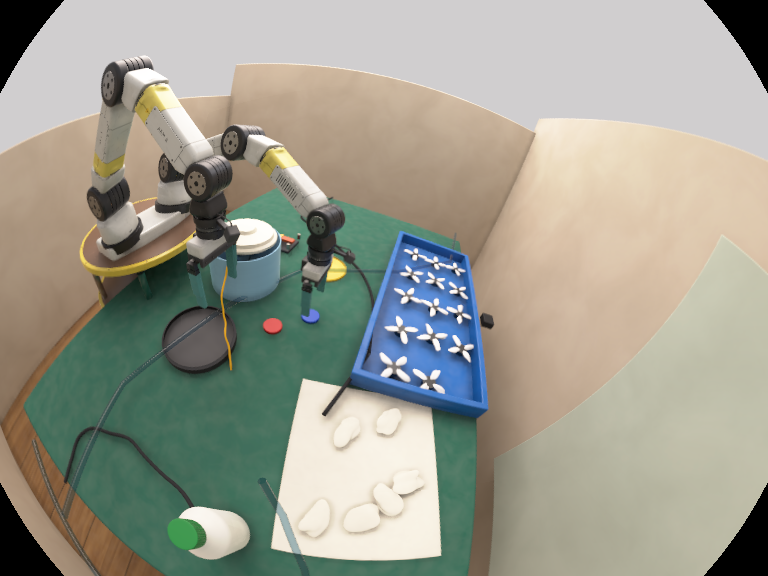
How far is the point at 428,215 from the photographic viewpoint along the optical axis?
2.268m

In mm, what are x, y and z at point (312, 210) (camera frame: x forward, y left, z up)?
(573, 167, 181)

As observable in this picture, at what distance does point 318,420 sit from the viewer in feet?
1.820

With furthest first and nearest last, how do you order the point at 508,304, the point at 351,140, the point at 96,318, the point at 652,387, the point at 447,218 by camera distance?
the point at 447,218 → the point at 351,140 → the point at 508,304 → the point at 96,318 → the point at 652,387

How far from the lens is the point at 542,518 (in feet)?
1.594

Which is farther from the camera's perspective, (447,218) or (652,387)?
(447,218)

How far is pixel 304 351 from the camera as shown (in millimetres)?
704

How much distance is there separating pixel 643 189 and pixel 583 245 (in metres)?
0.399

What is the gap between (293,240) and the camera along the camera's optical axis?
3.451 ft

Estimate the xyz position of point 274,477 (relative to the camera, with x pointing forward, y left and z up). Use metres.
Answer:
(0.417, 0.234, -0.406)

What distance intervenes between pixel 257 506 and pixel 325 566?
18.8 centimetres

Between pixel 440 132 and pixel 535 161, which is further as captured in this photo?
pixel 440 132

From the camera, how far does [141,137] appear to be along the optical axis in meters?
1.093

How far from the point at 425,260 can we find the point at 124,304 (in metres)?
1.298

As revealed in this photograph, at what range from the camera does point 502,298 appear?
162.4 cm

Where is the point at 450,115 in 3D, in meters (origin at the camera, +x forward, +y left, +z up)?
(1.721, -0.535, 1.388)

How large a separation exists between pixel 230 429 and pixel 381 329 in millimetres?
550

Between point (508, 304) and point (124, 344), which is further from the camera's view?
point (508, 304)

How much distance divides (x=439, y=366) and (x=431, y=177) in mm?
1765

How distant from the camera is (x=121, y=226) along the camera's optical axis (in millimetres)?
481

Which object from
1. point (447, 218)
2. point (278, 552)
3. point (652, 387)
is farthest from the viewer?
point (447, 218)

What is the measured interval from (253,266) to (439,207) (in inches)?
73.11

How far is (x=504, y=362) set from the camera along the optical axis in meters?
1.320
